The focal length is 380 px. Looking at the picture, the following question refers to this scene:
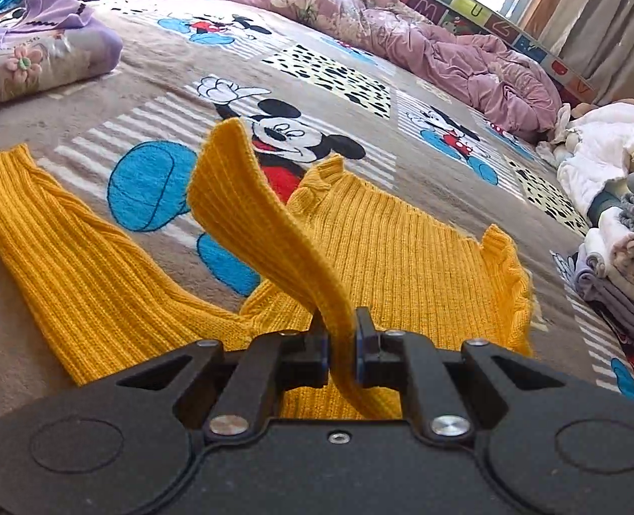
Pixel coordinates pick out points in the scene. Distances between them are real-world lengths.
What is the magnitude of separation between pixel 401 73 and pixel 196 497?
1268 millimetres

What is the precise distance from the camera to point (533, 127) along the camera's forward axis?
3.880ft

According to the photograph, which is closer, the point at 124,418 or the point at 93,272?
the point at 124,418

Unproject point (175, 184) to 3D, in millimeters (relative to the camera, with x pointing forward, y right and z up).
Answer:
(291, -118, 59)

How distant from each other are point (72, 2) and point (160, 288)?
46.1cm

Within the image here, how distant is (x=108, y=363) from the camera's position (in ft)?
0.526

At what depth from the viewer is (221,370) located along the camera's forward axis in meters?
0.091

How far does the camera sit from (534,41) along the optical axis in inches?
50.84

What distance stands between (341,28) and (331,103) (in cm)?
78.7

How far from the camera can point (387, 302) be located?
0.275 meters

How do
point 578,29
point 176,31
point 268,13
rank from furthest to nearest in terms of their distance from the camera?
point 578,29 → point 268,13 → point 176,31

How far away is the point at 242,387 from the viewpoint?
0.076 meters

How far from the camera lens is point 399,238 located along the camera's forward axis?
34.8 cm

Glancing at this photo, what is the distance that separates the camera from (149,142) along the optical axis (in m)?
0.316

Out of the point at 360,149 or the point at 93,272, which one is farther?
the point at 360,149

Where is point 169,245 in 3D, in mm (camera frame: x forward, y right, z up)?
(243, -102, 7)

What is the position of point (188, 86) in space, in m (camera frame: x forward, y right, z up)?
(0.436, -0.174, 0.223)

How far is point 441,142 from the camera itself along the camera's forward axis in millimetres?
694

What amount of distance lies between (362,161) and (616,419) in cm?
43.3

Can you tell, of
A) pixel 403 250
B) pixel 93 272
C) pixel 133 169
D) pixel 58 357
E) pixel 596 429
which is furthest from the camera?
pixel 403 250

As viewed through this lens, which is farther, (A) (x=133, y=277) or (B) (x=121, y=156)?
(B) (x=121, y=156)

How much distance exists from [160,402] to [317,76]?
0.729 m

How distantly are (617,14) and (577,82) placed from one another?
0.452 metres
